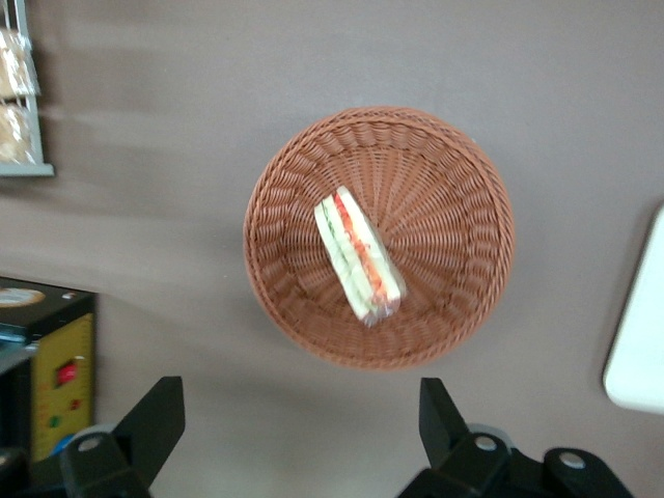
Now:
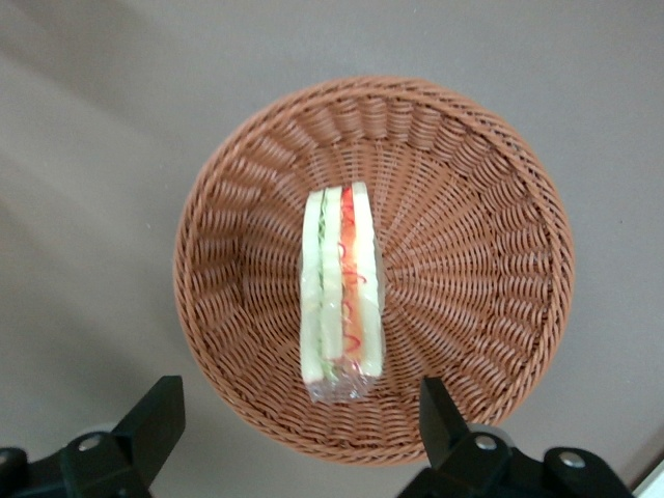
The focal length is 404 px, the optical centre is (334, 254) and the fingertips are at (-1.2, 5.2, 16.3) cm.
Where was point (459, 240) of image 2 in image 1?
[436, 206]
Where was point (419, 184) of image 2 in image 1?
[403, 170]
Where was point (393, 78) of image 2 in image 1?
[368, 108]
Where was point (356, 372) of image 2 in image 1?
[386, 300]
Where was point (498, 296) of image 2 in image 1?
[470, 241]
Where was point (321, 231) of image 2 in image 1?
[331, 229]
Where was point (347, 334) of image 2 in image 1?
[371, 281]
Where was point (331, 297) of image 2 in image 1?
[353, 264]
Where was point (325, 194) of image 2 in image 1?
[323, 204]
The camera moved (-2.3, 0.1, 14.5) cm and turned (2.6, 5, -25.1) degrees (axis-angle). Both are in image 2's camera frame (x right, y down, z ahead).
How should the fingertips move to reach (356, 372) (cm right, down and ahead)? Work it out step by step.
Same point in image 1: (386, 300)
Lens distortion: small
Corrected for the turn = (386, 300) rotated by (-2.6, -5, 25.1) degrees = (323, 328)
Disparity in y = 328 − 372 = -44 px
Pixels from centre = 328 − 254 = 74 px
Depth = (focal length × move down − pixels from centre × move ahead) ÷ disparity = (404 × 0.1 − 74 × 14.5) ÷ (-44) = (40.4 − 1073) ÷ (-44) = -1032.6 ÷ (-44) = 23.5 cm
Right of the camera = (x − centre x) × depth ÷ focal length = (356 − 334) × 23.5 ÷ 404 = 1.3 cm
Down from the camera = (y − centre y) × depth ÷ focal length = (372 − 254) × 23.5 ÷ 404 = 6.9 cm
From the fingertips = (right, down, depth) − fingertips = (1.3, 6.9, 23.5) − (-1.2, 5.2, 16.3) = (2.5, 1.7, 7.2) cm
Between the fingers? no
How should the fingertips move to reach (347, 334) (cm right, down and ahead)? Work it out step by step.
Same point in image 1: (371, 281)
Lens distortion: small
Corrected for the turn = (371, 281) rotated by (-2.6, -5, 25.1) degrees = (318, 304)
Disparity in y = 304 − 334 = -30 px
Pixels from centre = 304 − 254 = 50 px
Depth = (focal length × move down − pixels from centre × move ahead) ÷ disparity = (404 × 0.1 − 50 × 14.5) ÷ (-30) = (40.4 − 725) ÷ (-30) = -684.6 ÷ (-30) = 22.8 cm
Right of the camera = (x − centre x) × depth ÷ focal length = (347 − 334) × 22.8 ÷ 404 = 0.7 cm
Down from the camera = (y − centre y) × depth ÷ focal length = (334 − 254) × 22.8 ÷ 404 = 4.5 cm
From the fingertips = (right, down, depth) − fingertips = (0.7, 4.5, 22.8) − (-1.2, 5.2, 16.3) = (1.9, -0.7, 6.5) cm
Between the fingers? no
